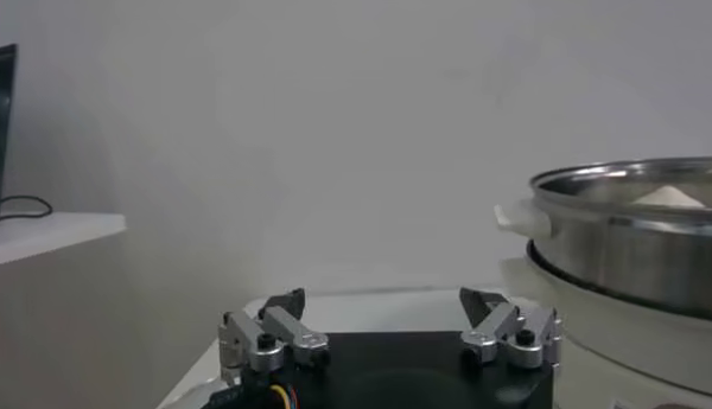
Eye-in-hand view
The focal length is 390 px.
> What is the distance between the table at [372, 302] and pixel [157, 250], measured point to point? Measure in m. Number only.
0.413
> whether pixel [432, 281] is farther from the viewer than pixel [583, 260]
Yep.
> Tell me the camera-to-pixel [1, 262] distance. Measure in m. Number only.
0.365
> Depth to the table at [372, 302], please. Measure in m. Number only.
0.658
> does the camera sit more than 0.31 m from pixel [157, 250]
Yep.
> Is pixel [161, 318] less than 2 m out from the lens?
Yep.
